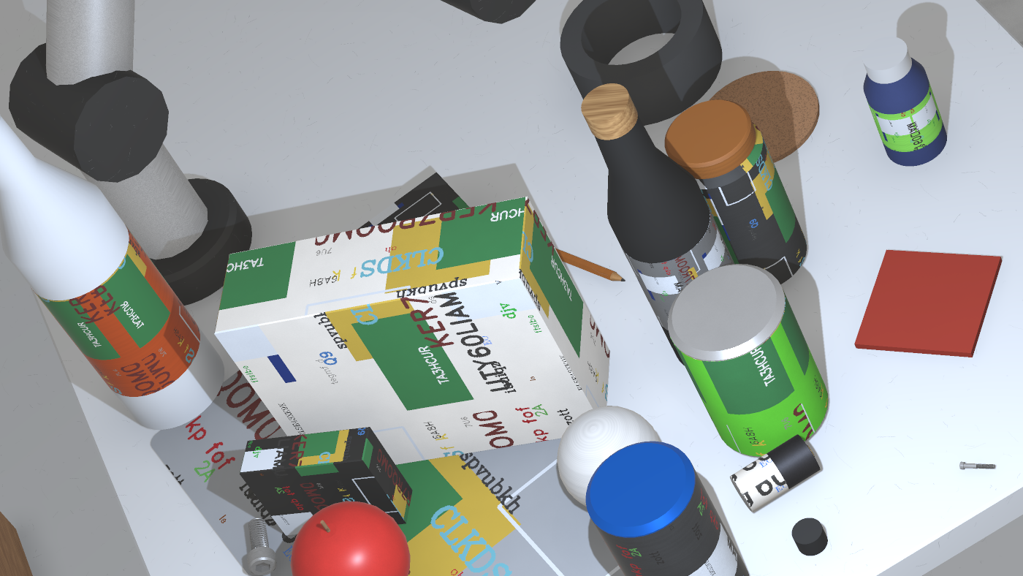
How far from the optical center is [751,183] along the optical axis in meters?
1.577

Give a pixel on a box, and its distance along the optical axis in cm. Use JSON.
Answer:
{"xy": [323, 475], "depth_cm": 160.1}

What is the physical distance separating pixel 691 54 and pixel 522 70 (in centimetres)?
16.3

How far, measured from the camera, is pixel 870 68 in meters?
1.622

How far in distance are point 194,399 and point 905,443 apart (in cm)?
51.6

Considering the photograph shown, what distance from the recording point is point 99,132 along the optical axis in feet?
5.636

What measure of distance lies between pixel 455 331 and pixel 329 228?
12.32 inches

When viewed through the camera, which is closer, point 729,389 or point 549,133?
point 729,389

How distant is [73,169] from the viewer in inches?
78.40

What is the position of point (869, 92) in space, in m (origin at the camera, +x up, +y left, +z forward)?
(0.129, -0.236, 1.640)

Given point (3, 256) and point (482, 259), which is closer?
point (482, 259)

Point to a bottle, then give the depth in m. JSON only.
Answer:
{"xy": [652, 204], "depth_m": 1.515}

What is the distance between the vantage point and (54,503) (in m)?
2.992

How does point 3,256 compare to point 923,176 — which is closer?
point 923,176

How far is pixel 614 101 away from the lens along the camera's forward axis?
1.477m

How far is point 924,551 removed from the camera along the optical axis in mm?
1489

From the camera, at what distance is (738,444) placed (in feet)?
5.119

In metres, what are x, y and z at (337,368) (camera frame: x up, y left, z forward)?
(-0.051, 0.111, 1.591)

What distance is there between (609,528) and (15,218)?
0.468m
